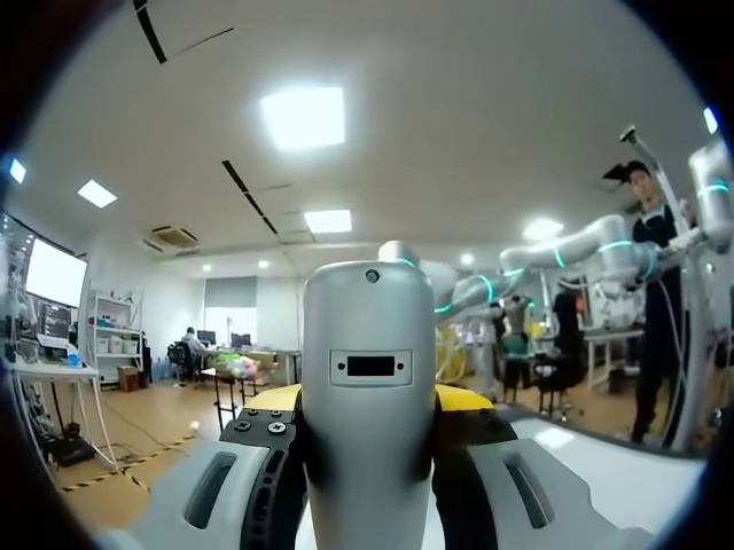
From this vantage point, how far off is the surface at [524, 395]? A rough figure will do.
245cm, roughly.
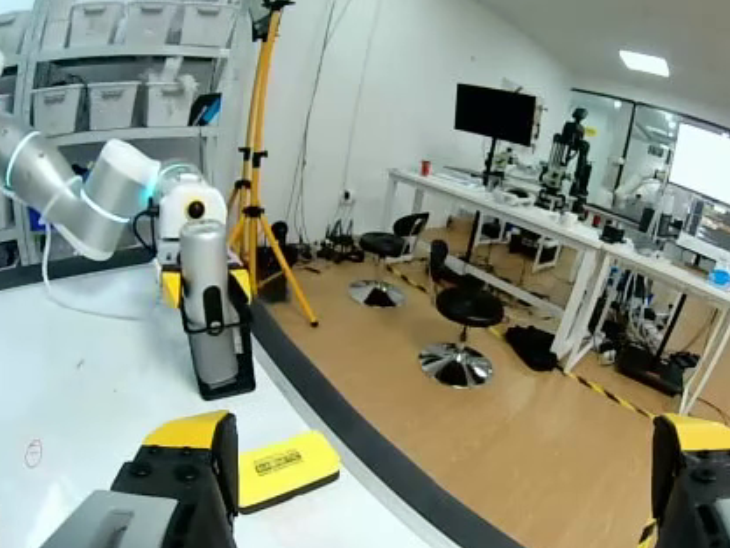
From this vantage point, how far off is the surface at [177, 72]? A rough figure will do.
154cm, roughly.
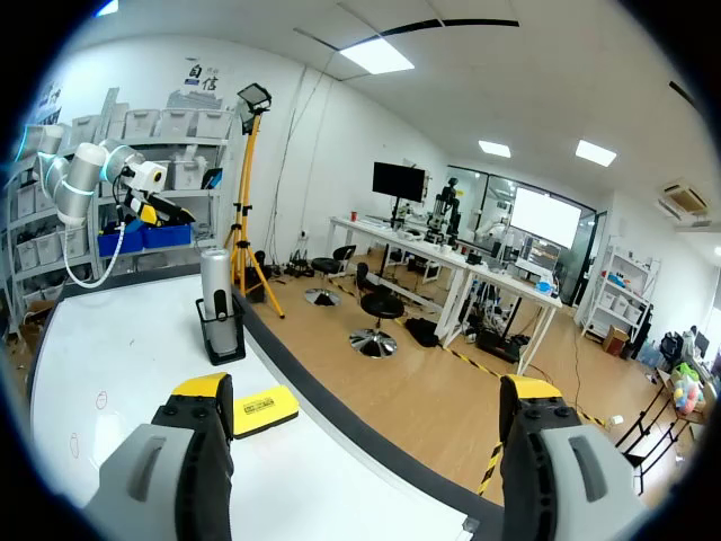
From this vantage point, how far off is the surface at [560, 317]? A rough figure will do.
316cm, roughly.
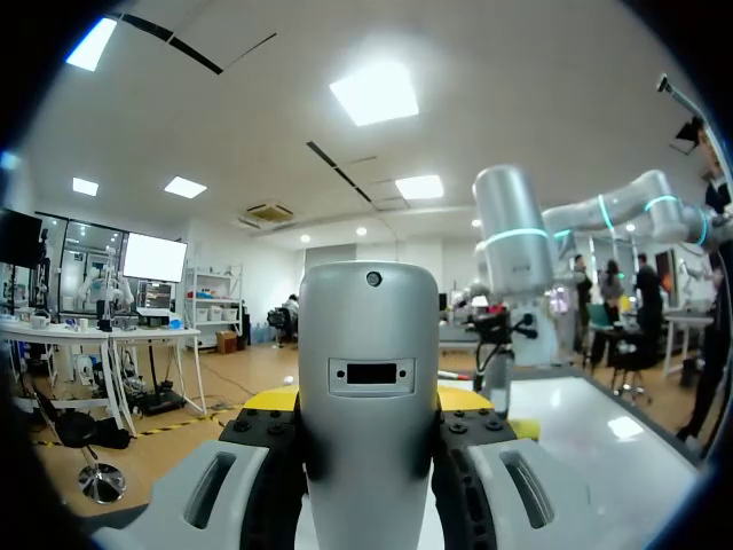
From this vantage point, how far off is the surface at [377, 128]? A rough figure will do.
203cm, roughly.
